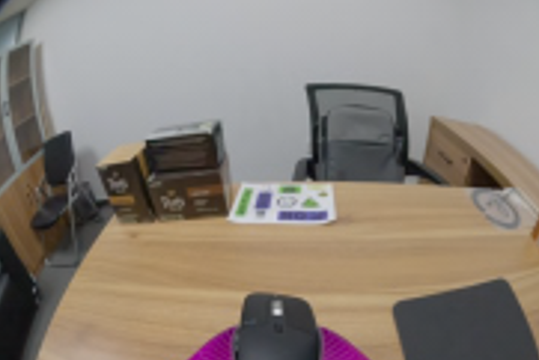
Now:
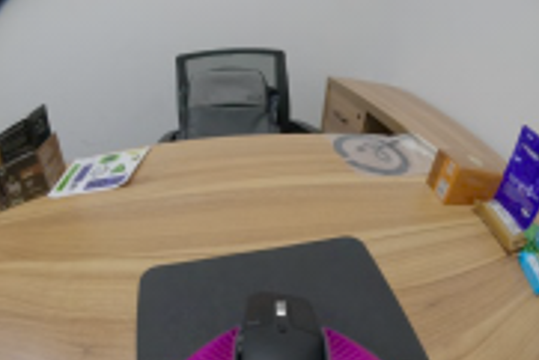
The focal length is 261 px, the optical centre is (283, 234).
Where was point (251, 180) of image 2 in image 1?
[434, 230]
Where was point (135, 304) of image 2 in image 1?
[394, 329]
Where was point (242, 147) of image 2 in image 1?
[413, 196]
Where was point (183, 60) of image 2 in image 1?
[312, 90]
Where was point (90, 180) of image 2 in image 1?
[281, 210]
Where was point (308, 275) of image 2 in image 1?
[488, 304]
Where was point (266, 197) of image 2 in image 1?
[450, 246]
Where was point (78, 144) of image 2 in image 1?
hidden
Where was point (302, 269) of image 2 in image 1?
[484, 300]
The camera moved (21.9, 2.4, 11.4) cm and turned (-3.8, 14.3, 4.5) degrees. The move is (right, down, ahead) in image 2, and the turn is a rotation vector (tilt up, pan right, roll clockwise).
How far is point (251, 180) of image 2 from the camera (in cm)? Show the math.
In image 1: (434, 230)
Lens distortion: too large to triangulate
Depth ≈ 38.4 cm
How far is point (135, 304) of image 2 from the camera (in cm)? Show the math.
In image 1: (394, 329)
Lens distortion: too large to triangulate
Depth ≈ 22.1 cm
